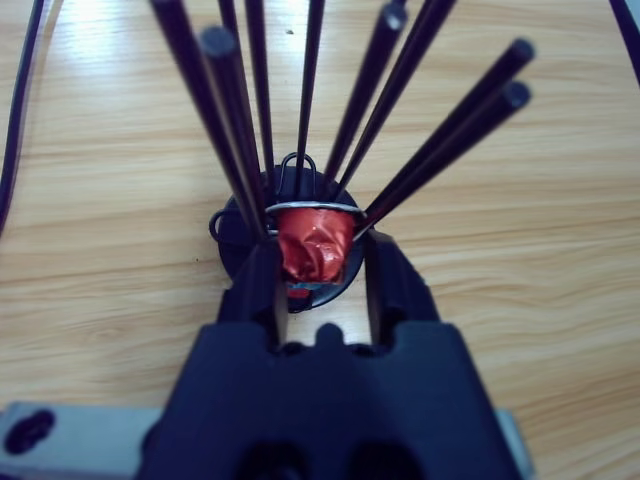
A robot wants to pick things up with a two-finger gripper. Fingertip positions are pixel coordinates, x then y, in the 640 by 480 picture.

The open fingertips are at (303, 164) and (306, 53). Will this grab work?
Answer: No

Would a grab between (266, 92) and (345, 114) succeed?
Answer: Yes

